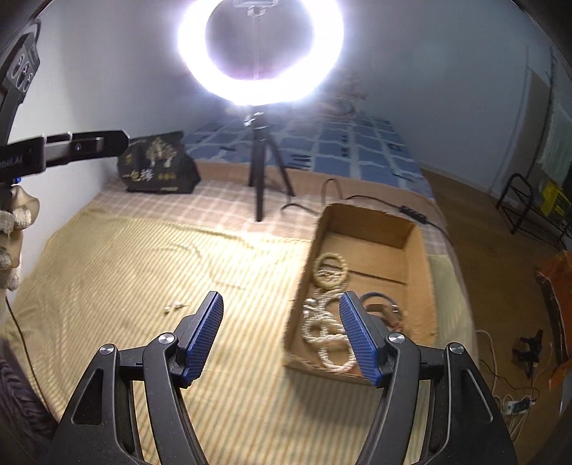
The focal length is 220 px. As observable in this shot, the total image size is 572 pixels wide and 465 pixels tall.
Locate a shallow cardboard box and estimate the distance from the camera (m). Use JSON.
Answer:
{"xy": [416, 271], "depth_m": 0.289}

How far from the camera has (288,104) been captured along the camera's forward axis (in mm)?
966

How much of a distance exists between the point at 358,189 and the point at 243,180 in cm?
28.7

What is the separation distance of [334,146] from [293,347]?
0.724m

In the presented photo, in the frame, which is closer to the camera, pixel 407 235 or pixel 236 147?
pixel 407 235

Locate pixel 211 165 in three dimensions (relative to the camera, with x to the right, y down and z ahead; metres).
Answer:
(-0.203, -0.208, 0.591)

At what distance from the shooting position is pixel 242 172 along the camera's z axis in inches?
21.95

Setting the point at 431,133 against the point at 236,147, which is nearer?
the point at 236,147

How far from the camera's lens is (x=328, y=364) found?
224 mm

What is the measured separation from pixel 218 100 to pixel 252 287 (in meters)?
1.118

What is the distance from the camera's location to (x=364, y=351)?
0.077 m

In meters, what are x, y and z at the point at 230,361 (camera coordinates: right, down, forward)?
(-0.062, 0.153, 0.236)

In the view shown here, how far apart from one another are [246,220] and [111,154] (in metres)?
0.323

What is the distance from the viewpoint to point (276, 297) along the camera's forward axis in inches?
11.96

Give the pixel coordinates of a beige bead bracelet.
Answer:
(330, 269)

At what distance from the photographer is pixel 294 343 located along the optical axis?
24.8cm

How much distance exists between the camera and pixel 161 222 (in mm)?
412

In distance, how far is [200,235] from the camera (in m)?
0.387

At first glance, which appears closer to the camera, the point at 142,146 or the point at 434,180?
the point at 142,146
